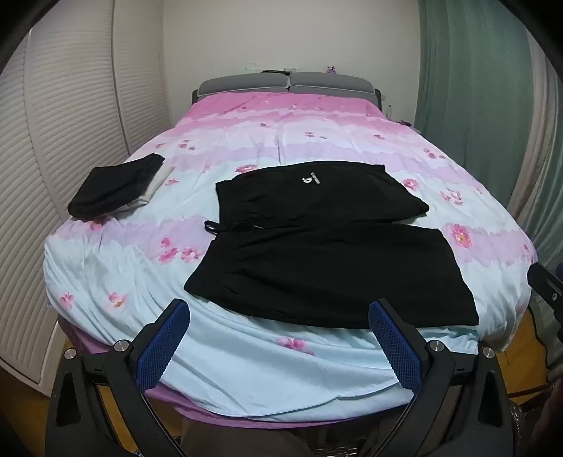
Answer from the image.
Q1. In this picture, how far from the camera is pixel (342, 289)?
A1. approximately 32.8 centimetres

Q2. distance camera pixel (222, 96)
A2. approximately 143.2 centimetres

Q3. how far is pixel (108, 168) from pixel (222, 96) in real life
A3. approximately 126.9 centimetres

